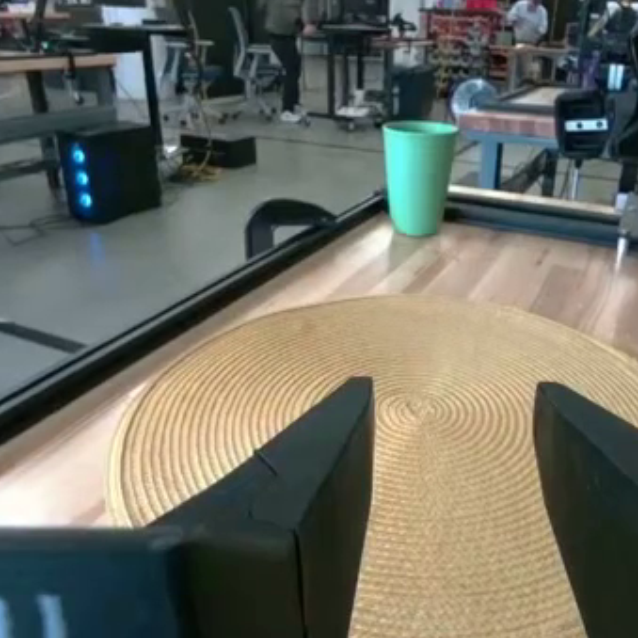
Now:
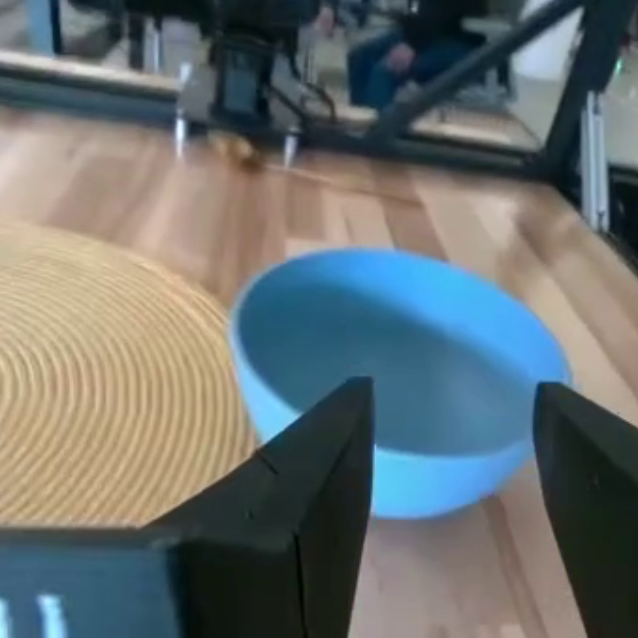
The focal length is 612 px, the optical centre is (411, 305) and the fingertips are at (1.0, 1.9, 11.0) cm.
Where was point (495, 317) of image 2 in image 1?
out of view
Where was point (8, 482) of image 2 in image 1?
[531, 478]
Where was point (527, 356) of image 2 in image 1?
out of view
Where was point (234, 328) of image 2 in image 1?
out of view
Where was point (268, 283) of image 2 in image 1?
out of view
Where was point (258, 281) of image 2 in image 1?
out of view
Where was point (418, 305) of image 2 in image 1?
out of view
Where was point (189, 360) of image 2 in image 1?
out of view
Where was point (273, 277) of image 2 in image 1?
out of view
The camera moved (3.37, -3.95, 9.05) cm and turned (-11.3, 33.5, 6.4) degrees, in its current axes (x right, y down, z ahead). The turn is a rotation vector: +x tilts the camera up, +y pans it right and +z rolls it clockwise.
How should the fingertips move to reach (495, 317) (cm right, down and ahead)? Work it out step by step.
Match in image 1: out of view, so can't triangulate
Depth by eye ≈ 32.3 cm
Right of the camera = (x - centre x) × depth / focal length = (495 - 411) × 32.3 / 612 = 4.4 cm
Down from the camera = (y - centre y) × depth / focal length = (317 - 305) × 32.3 / 612 = 0.6 cm
Offset = (right, down, depth) - fingertips = (4.4, 0.6, 32.3) - (1.0, 1.9, 11.0) = (3.4, -1.3, 21.3) cm
Is that point where the fingertips would close? no
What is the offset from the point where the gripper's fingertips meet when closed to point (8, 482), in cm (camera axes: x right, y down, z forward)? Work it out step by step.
Match in image 1: (531, 478)
Lens distortion: small
Corrected for the turn = (531, 478) rotated by (11.3, -33.5, -6.4) degrees = (173, 362)
Parallax in x = 173 - 8 = 165 px
Pixels from centre = 173 - 411 = -238 px
Depth = (focal length × move right - pixels from centre × move ahead) / parallax = (612 × 3.37 - (-238) × 9.05) / 165 = (2062.44 - (-2153.9)) / 165 = 4216.34 / 165 = 25.6 cm
Right of the camera ≈ -17.1 cm
Down from the camera ≈ 7.5 cm
Offset = (right, down, depth) - fingertips = (-17.1, 7.5, 25.6) - (1.0, 1.9, 11.0) = (-18.1, 5.6, 14.6) cm
Is that point where the fingertips would close? no
